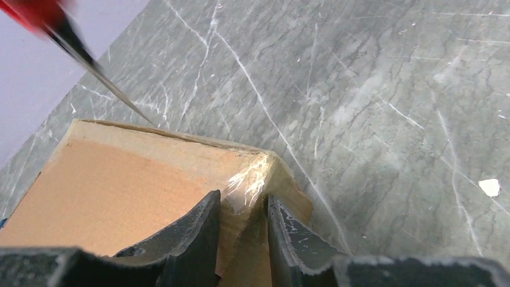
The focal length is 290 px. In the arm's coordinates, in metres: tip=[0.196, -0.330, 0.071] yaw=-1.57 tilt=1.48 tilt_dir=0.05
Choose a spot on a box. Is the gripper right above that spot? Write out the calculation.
Box: at (127, 175)
Going straight down, the gripper lands at: (245, 197)
Error right in the picture ≈ -0.093 m
Error up in the picture ≈ 0.035 m
Picture right, in the arm's axes = (cos(yaw), sin(yaw)) = (cos(-1.57), sin(-1.57)) = (0.001, -1.000)
Picture up, in the arm's axes = (-sin(yaw), cos(yaw)) = (1.000, 0.001)
Move = error right × picture right + error up × picture up = -0.093 × (0.001, -1.000) + 0.035 × (1.000, 0.001) = (0.035, 0.093) m
Target = tip + move = (0.196, -0.330) + (0.035, 0.093) = (0.231, -0.237) m
Length of the move = √(0.035² + 0.093²) = 0.099 m
Lined up (within 0.02 m)? 0.099 ≥ 0.02, so no
